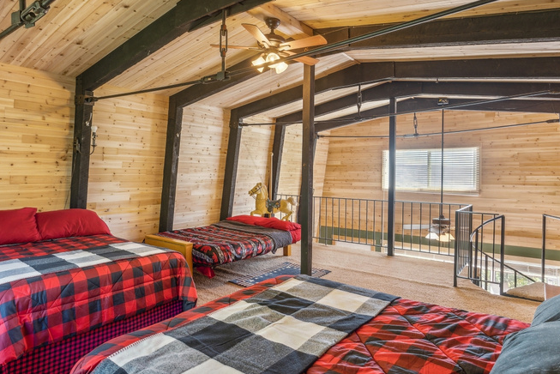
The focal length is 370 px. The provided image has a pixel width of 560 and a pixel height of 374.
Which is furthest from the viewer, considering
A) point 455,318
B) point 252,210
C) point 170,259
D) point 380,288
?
point 252,210

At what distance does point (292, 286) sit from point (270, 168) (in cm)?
555

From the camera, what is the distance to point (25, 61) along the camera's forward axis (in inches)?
162

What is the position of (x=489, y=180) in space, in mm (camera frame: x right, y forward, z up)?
(4730, 8473, 156)

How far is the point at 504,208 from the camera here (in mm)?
8330

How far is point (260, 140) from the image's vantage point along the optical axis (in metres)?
7.54

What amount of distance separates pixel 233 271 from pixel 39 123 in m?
3.04

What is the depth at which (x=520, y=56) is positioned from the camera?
407cm

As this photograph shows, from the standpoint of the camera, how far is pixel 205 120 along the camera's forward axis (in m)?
6.41

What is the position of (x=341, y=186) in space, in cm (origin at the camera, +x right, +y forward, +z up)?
(170, 1036, 2)

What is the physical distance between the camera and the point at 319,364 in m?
1.52

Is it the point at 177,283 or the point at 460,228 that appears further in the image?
the point at 460,228

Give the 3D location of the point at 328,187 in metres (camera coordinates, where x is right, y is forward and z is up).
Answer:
(1.38, 10.61, 0.00)

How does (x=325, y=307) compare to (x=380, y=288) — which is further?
(x=380, y=288)

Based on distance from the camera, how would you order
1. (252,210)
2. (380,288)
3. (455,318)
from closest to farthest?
(455,318) → (380,288) → (252,210)

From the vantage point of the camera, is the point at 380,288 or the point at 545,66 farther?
the point at 380,288

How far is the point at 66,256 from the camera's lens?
129 inches

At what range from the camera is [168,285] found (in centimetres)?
332

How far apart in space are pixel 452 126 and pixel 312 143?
5733 mm

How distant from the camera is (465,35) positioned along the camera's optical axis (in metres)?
3.24

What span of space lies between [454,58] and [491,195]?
492 centimetres

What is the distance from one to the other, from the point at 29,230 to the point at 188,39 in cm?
264

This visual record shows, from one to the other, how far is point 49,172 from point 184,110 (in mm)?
2170
